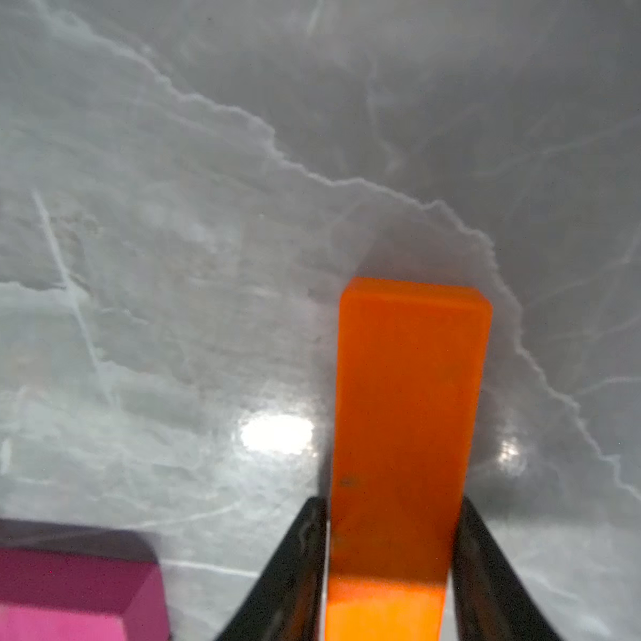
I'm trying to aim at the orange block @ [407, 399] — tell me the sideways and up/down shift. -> 0.3 inches right; 1.6 inches up.
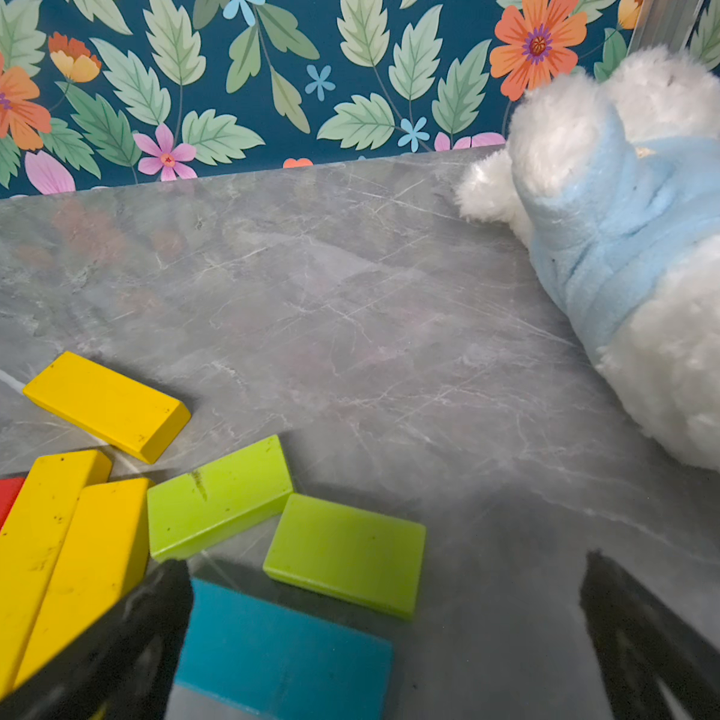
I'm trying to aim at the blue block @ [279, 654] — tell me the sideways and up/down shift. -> 1.3 inches left; 2.5 inches down.
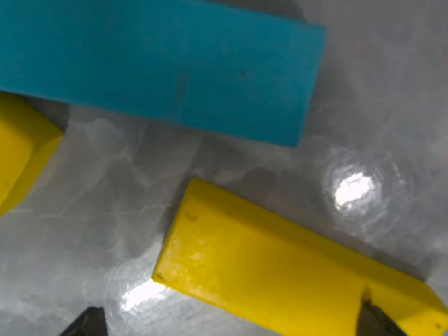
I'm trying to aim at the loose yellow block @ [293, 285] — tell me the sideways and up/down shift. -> 0.9 inches right; 0.4 inches up.
